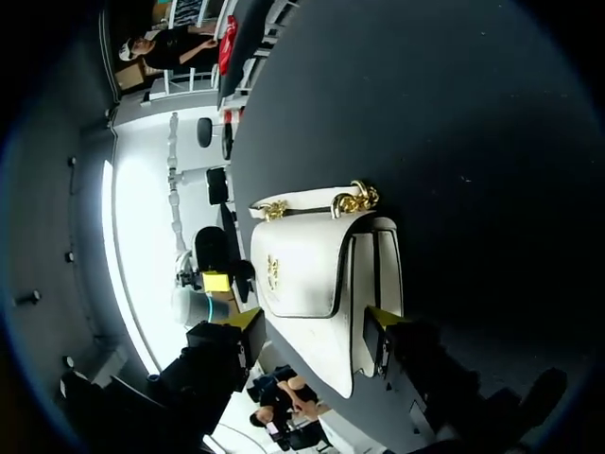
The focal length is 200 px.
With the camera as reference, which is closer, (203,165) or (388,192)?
(388,192)

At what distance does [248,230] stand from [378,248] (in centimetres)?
47.2

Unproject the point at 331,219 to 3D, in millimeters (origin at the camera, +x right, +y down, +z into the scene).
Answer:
(11, -9, 125)

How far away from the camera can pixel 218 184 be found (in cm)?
153.3

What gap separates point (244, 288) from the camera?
124.2 centimetres

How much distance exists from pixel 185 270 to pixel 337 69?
42.9cm

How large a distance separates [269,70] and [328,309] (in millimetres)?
364

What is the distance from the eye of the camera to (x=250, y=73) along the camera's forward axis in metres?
2.417

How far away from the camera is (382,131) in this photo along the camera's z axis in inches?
4.71

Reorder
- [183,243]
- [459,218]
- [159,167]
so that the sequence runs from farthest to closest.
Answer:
[159,167] → [183,243] → [459,218]

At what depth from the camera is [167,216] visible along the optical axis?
2.229m

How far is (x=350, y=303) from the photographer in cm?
10.1

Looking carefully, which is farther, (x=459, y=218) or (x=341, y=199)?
(x=341, y=199)

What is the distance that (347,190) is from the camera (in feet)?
0.480

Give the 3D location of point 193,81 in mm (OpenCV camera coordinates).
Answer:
(-1979, -2518, 2116)

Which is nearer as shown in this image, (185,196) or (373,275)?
(373,275)

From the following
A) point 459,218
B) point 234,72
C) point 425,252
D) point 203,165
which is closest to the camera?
point 459,218

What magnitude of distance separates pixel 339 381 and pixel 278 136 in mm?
298

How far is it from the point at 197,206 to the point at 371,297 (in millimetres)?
2931

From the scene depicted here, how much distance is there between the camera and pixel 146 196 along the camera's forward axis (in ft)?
6.782

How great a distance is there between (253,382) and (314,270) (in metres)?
2.989

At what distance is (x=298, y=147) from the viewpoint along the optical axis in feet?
0.722

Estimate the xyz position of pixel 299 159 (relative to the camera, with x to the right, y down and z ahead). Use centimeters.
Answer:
(-1.7, -8.8, 22.4)
